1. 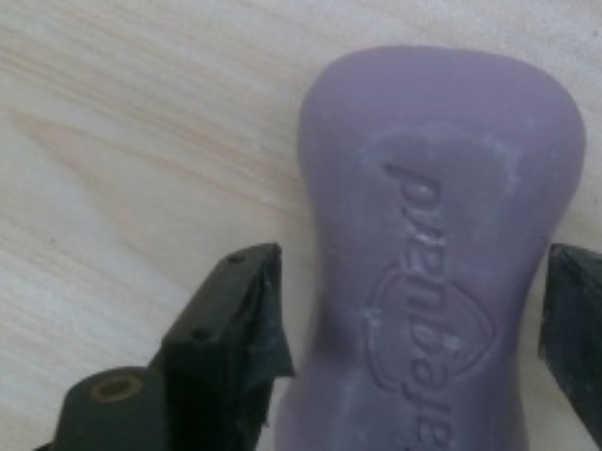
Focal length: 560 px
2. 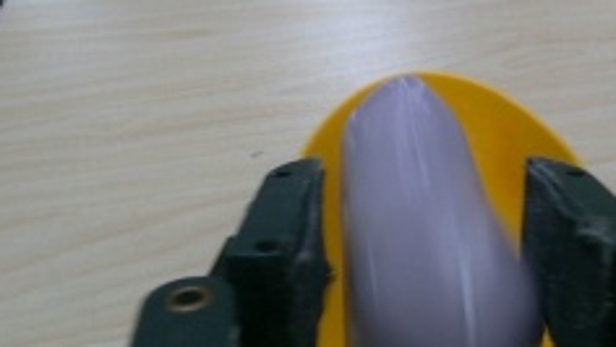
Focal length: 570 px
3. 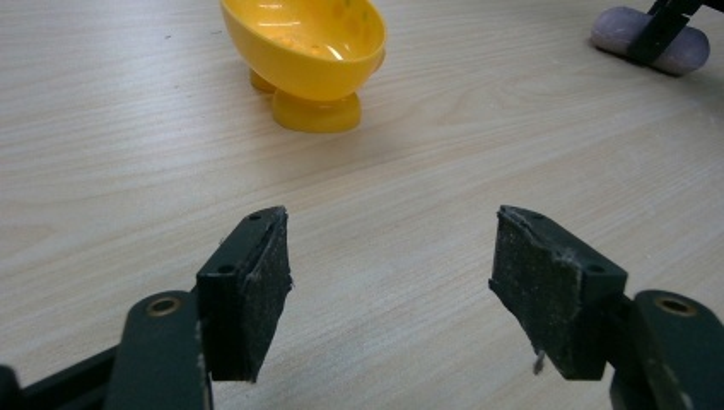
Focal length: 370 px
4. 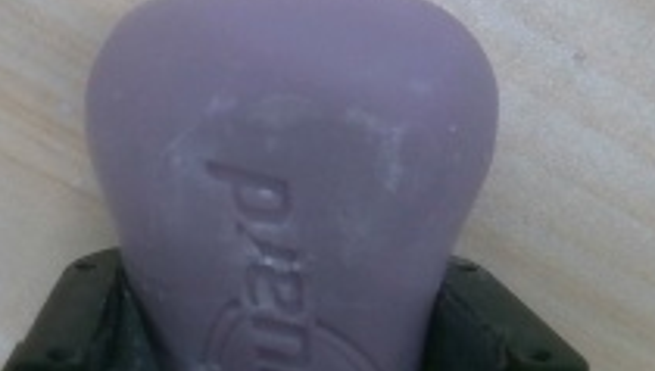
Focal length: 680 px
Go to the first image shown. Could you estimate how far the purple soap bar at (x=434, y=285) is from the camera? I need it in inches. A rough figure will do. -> That's 3 in.
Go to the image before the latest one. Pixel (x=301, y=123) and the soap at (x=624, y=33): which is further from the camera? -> The soap at (x=624, y=33), by depth.
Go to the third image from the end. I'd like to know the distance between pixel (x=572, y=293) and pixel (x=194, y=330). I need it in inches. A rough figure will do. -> Best guess: 2 in.
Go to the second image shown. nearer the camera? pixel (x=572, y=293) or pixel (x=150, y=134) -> Pixel (x=572, y=293), it seems.
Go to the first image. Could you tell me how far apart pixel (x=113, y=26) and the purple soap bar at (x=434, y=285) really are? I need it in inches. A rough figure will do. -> Somewhere around 4 in.
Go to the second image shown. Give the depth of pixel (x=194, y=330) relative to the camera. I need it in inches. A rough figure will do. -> Roughly 3 in from the viewpoint.
